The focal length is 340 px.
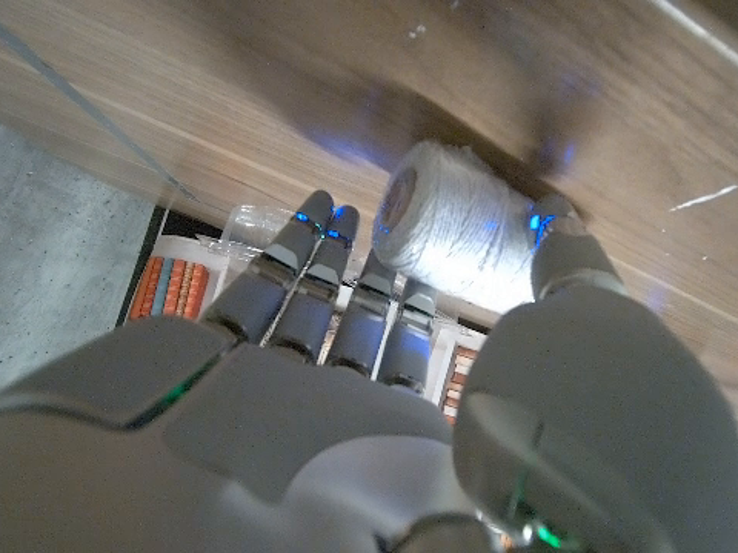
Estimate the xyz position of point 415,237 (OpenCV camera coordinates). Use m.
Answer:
(0.017, -0.012, 0.115)

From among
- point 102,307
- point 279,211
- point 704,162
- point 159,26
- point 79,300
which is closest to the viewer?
point 704,162

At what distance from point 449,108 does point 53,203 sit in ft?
2.386

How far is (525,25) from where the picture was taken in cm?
8.1

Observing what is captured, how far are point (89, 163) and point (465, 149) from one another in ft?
1.927

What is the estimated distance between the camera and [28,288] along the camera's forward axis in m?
0.627

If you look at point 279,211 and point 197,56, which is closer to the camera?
point 197,56

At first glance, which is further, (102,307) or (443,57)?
(102,307)

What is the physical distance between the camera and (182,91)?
0.630ft

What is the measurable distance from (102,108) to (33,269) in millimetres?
509

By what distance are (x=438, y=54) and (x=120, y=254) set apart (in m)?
0.931

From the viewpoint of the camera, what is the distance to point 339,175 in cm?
22.0

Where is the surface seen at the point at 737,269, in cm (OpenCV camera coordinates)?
(17.6, -0.3, 14.3)

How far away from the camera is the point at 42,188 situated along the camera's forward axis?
1.912ft

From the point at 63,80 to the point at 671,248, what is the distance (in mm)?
365

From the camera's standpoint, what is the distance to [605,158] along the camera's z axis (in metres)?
0.112

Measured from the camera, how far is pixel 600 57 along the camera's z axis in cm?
8.1

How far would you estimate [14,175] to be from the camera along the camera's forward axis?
53.4 centimetres

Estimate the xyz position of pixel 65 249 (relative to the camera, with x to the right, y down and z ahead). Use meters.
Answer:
(-0.532, -0.043, 0.674)

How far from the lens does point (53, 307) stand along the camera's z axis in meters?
0.695

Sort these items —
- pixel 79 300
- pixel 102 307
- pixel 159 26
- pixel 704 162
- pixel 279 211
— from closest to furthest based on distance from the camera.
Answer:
pixel 704 162 < pixel 159 26 < pixel 279 211 < pixel 79 300 < pixel 102 307

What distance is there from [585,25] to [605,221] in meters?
0.100
